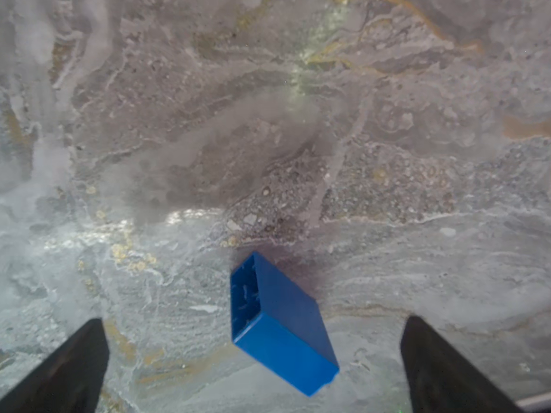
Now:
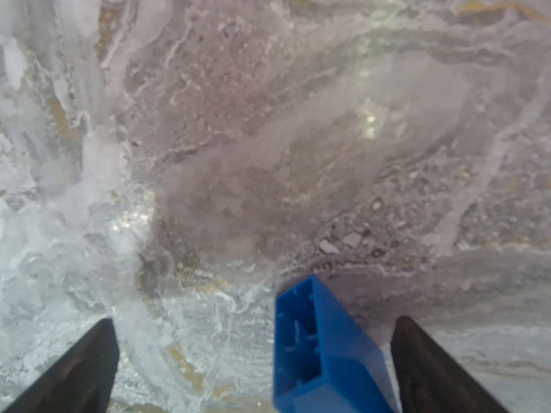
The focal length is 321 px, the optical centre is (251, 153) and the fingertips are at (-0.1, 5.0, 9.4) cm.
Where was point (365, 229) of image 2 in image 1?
[258, 210]
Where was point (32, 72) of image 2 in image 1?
out of view
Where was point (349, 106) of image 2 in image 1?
[243, 121]
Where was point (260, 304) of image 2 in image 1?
[183, 276]
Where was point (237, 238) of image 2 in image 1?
[163, 222]
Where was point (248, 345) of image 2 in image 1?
[174, 313]
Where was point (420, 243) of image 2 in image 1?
[297, 219]
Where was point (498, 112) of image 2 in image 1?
[338, 127]
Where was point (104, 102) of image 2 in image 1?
[54, 115]
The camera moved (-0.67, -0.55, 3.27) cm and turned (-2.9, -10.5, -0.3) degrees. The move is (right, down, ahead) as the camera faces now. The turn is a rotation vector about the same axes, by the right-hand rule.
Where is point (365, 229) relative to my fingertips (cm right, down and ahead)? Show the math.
Same point in image 1: (258, 210)
Lens distortion: small
Corrected for the turn = (258, 210) rotated by (2.9, 10.5, 0.3) degrees = (317, 195)
Disparity in x = 317 - 365 = -48 px
Pixels from centre = 317 - 251 = 66 px
Depth = (focal length * move right - pixels from centre * move ahead) / disparity = (321 * (-0.67) - 66 * 3.27) / (-48) = (-215.07 - 215.82) / (-48) = -430.89 / (-48) = 9.0 cm
Right of the camera = (x - centre x) * depth / focal length = (365 - 251) * 9.0 / 321 = 3.2 cm
Down from the camera = (y - centre y) * depth / focal length = (229 - 153) * 9.0 / 321 = 2.1 cm
From the fingertips = (right, down, depth) - fingertips = (3.2, 2.1, 9.0) - (-0.1, 5.0, 9.4) = (3.3, -2.9, -0.4) cm
Between the fingers? no
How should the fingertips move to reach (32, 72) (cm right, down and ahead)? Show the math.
Same point in image 1: out of view, so can't triangulate
Depth by eye ≈ 8.5 cm
Right of the camera = (x - centre x) * depth / focal length = (32 - 251) * 8.5 / 321 = -5.8 cm
Down from the camera = (y - centre y) * depth / focal length = (72 - 153) * 8.5 / 321 = -2.1 cm
From the fingertips = (right, down, depth) - fingertips = (-5.8, -2.1, 8.5) - (-0.1, 5.0, 9.4) = (-5.7, -7.1, -0.9) cm
Between the fingers? no
